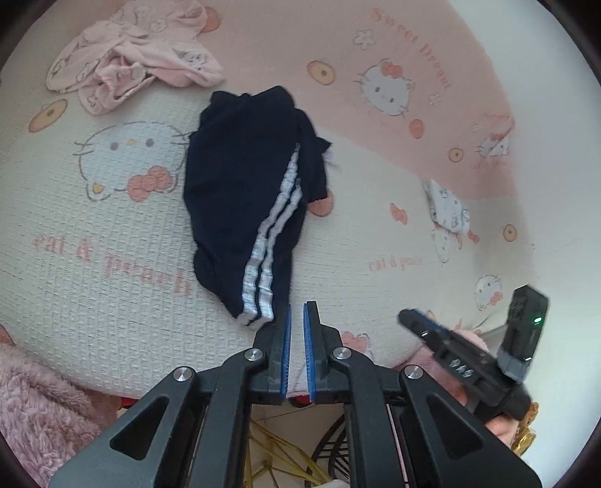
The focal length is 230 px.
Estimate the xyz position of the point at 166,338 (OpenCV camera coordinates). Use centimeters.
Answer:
(-10.8, 7.2, 15.8)

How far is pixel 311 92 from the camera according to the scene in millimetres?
349

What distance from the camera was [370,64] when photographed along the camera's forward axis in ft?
1.201

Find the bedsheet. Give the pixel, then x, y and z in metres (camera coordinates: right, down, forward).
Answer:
[112, 225], at (-0.161, -0.023, 0.152)

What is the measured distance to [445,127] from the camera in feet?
1.663

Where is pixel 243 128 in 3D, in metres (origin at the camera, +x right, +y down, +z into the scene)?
(-0.054, -0.121, 0.202)

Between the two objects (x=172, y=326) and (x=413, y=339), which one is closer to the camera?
(x=172, y=326)

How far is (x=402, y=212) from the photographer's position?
40.1cm

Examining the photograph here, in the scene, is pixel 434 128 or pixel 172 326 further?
pixel 434 128

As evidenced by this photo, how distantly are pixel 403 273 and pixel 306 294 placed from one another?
7.80 inches

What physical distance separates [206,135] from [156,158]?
0.185ft

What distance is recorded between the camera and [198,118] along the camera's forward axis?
22.2cm

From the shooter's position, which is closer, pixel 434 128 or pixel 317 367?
pixel 317 367

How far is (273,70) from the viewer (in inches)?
12.20

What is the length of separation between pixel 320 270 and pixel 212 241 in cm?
13.1

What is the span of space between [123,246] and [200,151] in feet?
0.366

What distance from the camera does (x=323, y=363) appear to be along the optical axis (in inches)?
2.84

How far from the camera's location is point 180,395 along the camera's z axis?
52 mm
